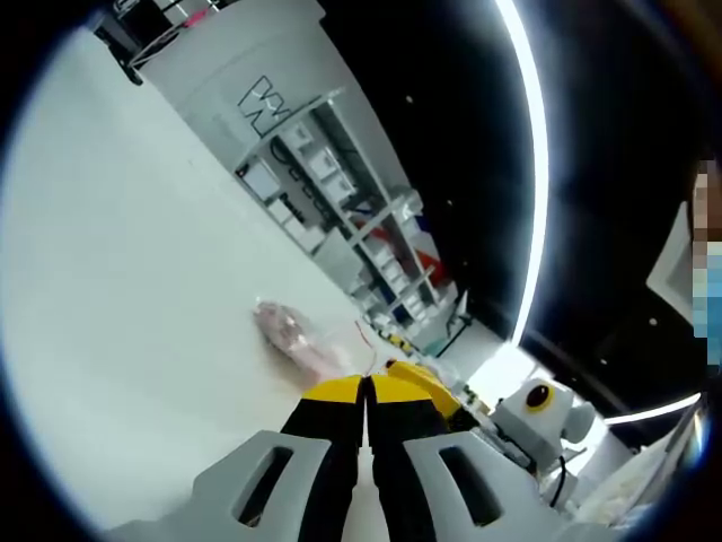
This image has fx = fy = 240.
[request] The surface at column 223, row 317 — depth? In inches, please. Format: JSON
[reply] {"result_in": 5.5}
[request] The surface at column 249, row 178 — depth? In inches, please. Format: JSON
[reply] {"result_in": 82.1}
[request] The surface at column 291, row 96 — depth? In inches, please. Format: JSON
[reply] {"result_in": 84.1}
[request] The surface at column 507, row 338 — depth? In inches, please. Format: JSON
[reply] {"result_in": 185.5}
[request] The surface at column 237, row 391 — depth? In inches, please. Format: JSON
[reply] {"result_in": 3.8}
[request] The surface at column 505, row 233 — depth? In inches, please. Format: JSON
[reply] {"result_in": 114.0}
